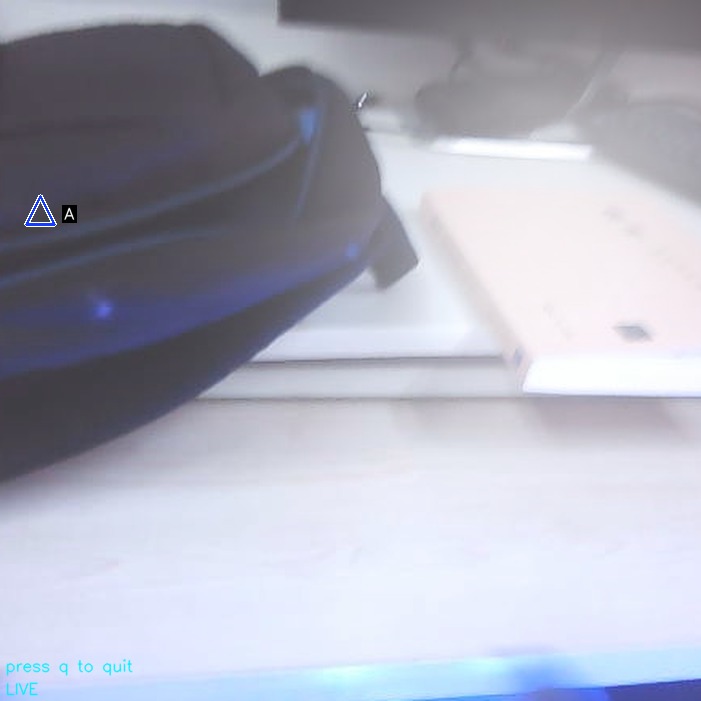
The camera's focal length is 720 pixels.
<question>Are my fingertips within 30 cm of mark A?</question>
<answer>Yes.</answer>
